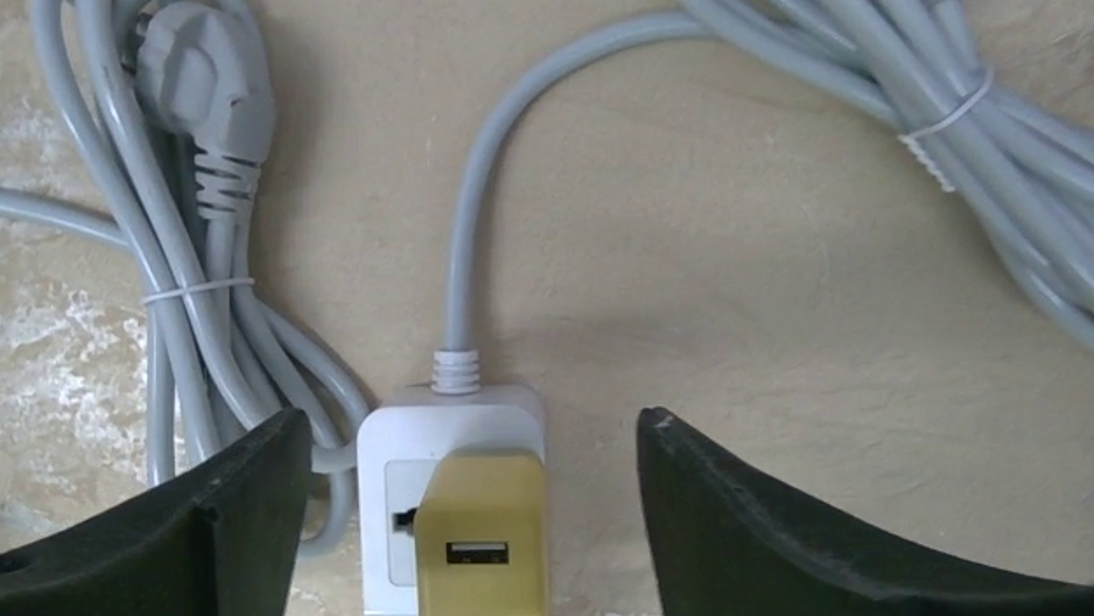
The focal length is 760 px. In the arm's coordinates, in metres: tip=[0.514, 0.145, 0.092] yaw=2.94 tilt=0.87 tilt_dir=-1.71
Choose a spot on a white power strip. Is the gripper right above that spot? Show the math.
White power strip: pixel (427, 424)
Where the gripper would land: (489, 400)
Gap right in the image ≈ -0.016 m
Gap up in the image ≈ -0.006 m
Image right, in the arm's axes = (cos(yaw), sin(yaw)) = (cos(2.94), sin(2.94)) = (-0.980, 0.200)
Image up, in the arm's axes = (-sin(yaw), cos(yaw)) = (-0.200, -0.980)
Move = gap right * image right + gap up * image up = -0.016 * (-0.980, 0.200) + (-0.006) * (-0.200, -0.980) = (0.017, 0.003) m
New position = tip + move = (0.514, 0.145) + (0.017, 0.003) = (0.531, 0.148) m
Distance to move = sqrt(0.017^2 + 0.003^2) = 0.017 m
Lined up (within 0.02 m)? 0.017 < 0.02, so yes
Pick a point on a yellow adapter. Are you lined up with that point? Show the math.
Yellow adapter: pixel (480, 515)
Where the gripper would land: (489, 400)
Gap right in the image ≈ 0.001 m
Gap up in the image ≈ -0.018 m
Image right, in the arm's axes = (cos(yaw), sin(yaw)) = (cos(2.94), sin(2.94)) = (-0.980, 0.200)
Image up, in the arm's axes = (-sin(yaw), cos(yaw)) = (-0.200, -0.980)
Move = gap right * image right + gap up * image up = 0.001 * (-0.980, 0.200) + (-0.018) * (-0.200, -0.980) = (0.003, 0.018) m
New position = tip + move = (0.514, 0.145) + (0.003, 0.018) = (0.517, 0.163) m
Distance to move = sqrt(0.003^2 + 0.018^2) = 0.018 m
Lined up (within 0.02 m)? 0.018 < 0.02, so yes
